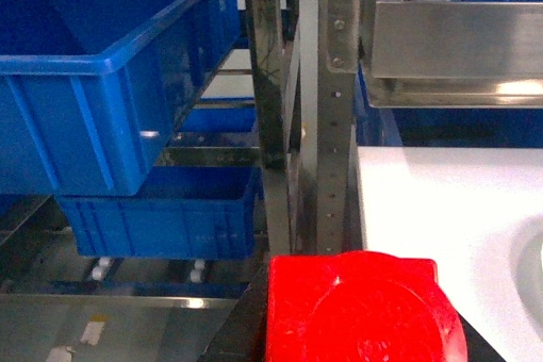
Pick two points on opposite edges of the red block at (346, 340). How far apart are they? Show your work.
Actual size ~ 3.2 cm
Endpoints: (266, 340), (465, 340)
Apparent size = 465 - 266 = 199 px
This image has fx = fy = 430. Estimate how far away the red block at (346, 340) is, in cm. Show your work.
Depth = focal length * actual size / apparent size = 430 * 3.2 / 199 = 6.9 cm
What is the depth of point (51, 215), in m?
1.110
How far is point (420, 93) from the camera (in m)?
0.439
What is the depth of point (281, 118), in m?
0.583
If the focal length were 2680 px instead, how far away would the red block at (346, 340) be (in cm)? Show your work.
Depth = focal length * actual size / apparent size = 2680 * 3.2 / 199 = 43.1 cm
